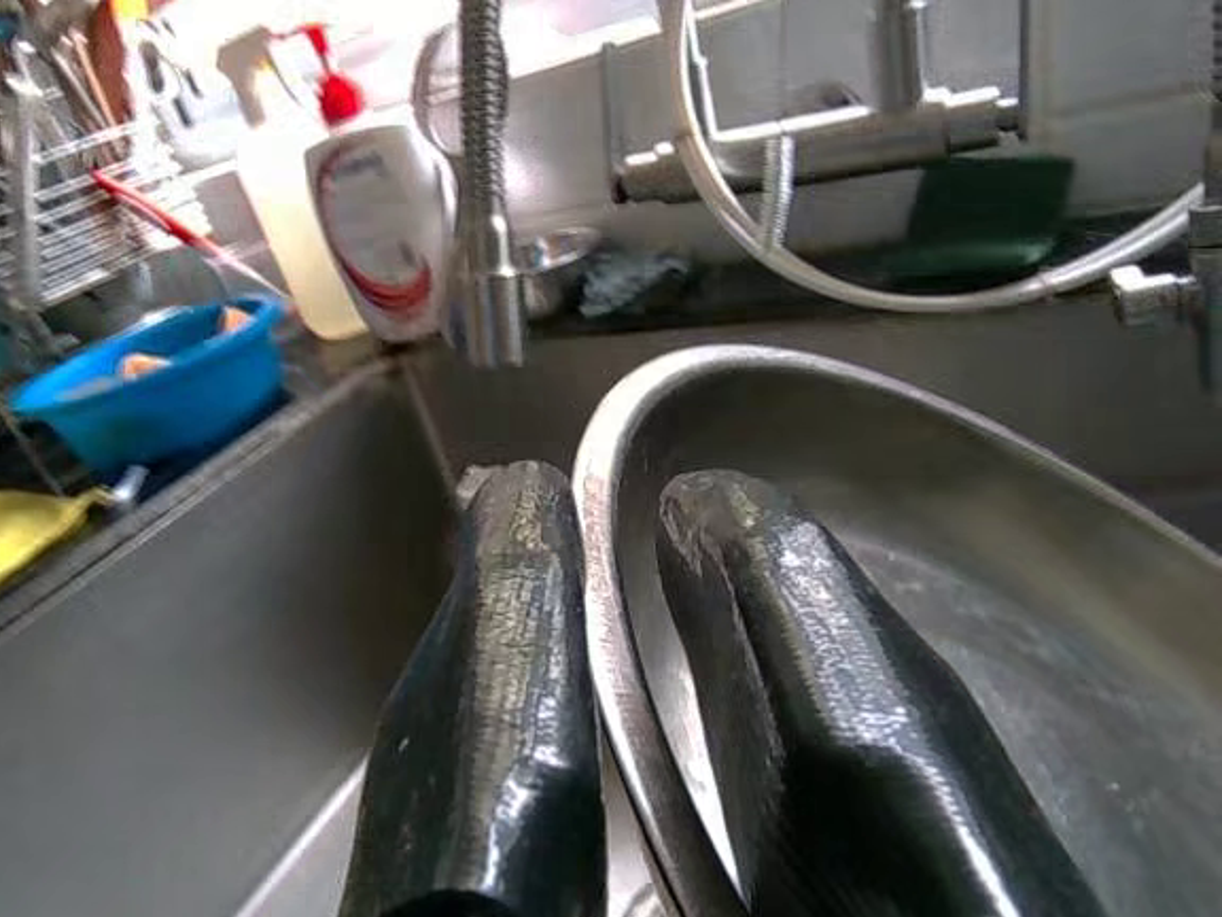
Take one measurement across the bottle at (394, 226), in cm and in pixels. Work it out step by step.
Real size ≈ 15.8 cm
Opposite edges: (350, 81), (428, 334)
Apparent size = √((428 − 350)² + (334 − 81)²) = 265 px
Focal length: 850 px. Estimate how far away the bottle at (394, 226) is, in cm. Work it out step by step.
Distance from the camera = focal length × real size / apparent size = 850 × 15.8 / 265 = 50.7 cm
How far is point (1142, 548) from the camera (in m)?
0.202
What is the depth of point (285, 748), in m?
0.510
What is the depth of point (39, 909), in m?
0.400
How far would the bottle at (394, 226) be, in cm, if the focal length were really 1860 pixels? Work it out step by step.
Distance from the camera = focal length × real size / apparent size = 1860 × 15.8 / 265 = 110.9 cm
